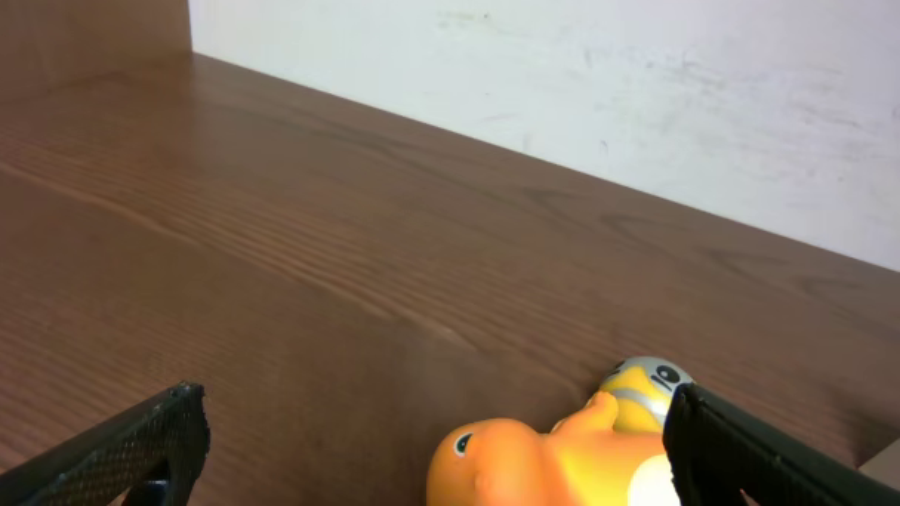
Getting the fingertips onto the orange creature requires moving 3.1 centimeters to the right, 9.7 centimeters down and 6.5 centimeters forward.
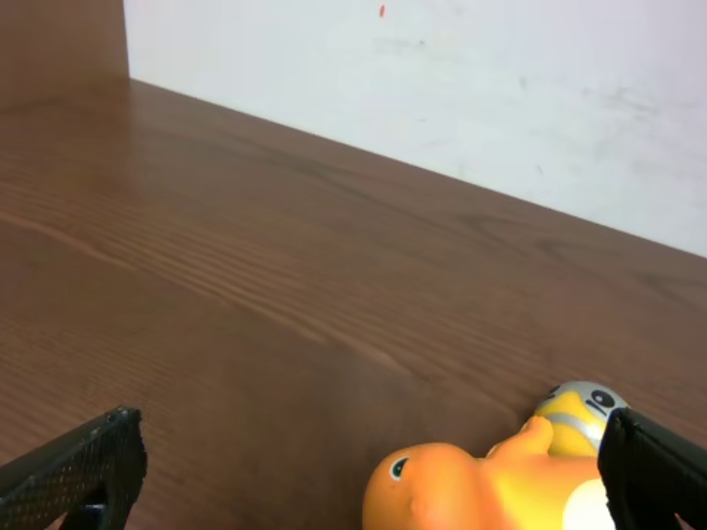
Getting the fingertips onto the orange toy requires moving 3.1 centimeters to the right, 9.7 centimeters down and 6.5 centimeters forward.
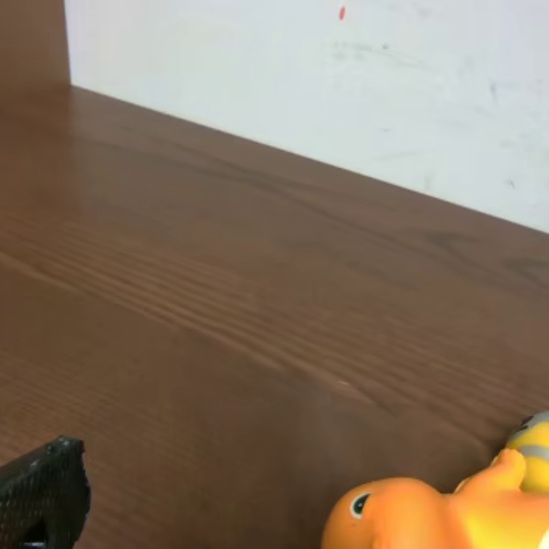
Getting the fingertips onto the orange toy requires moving 6.9 centimeters to the right, 10.9 centimeters down and 7.4 centimeters forward.
